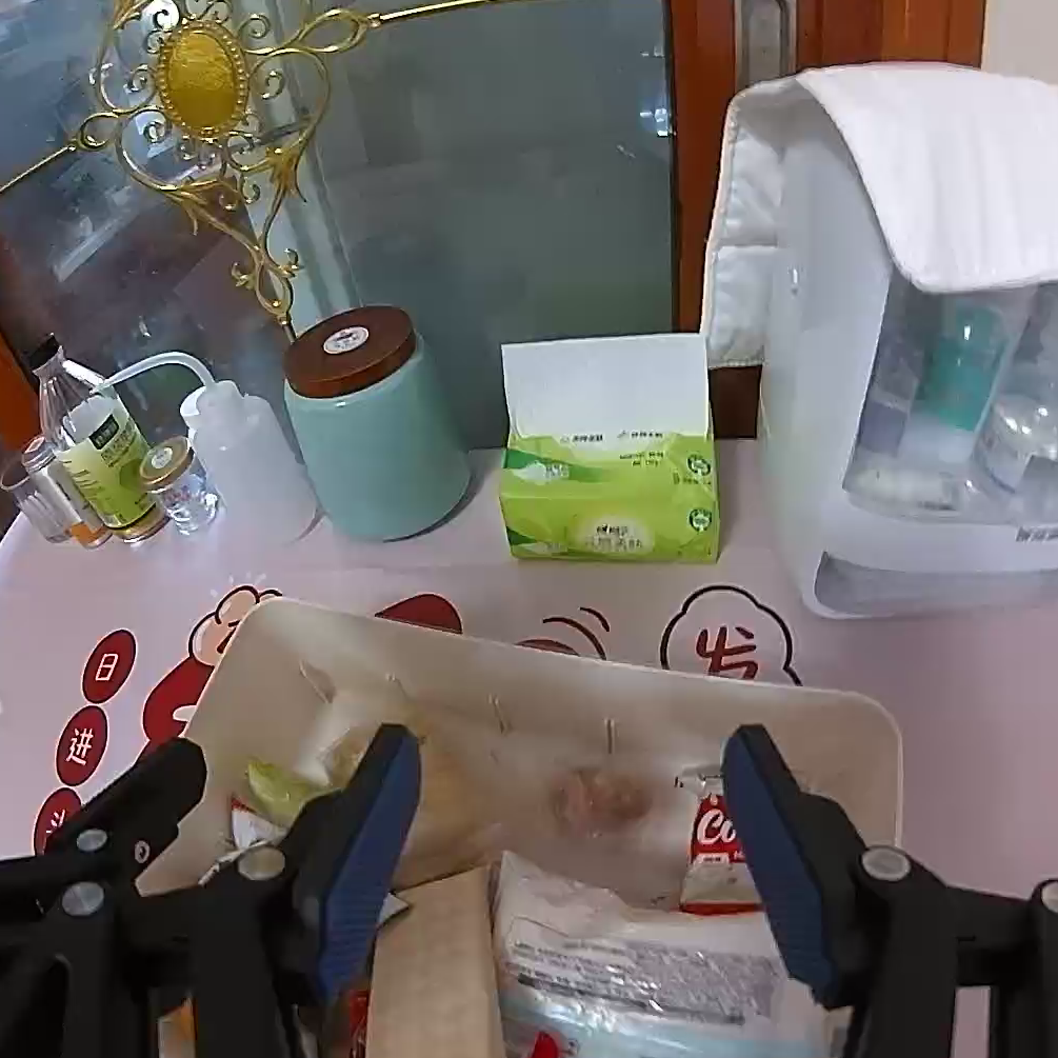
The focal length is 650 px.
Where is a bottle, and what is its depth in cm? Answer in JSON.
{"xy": [92, 431], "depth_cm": 37.7}
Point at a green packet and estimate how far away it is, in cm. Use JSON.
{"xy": [606, 474], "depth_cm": 35.9}
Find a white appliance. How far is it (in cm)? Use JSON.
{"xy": [916, 264], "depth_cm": 15.7}
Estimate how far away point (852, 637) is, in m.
0.348
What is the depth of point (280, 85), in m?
0.279
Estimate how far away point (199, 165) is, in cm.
31.0
